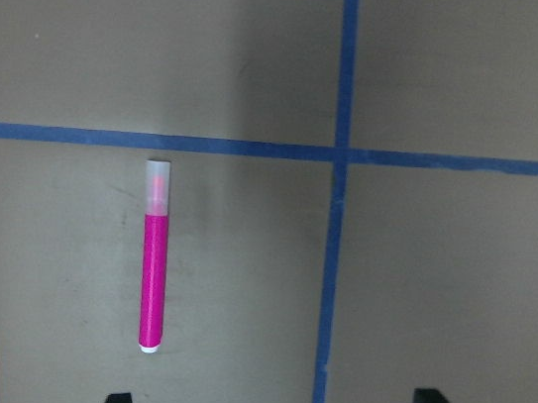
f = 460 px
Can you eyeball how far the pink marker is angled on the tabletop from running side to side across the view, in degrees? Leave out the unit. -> 84
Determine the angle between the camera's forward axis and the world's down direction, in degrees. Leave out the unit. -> 11
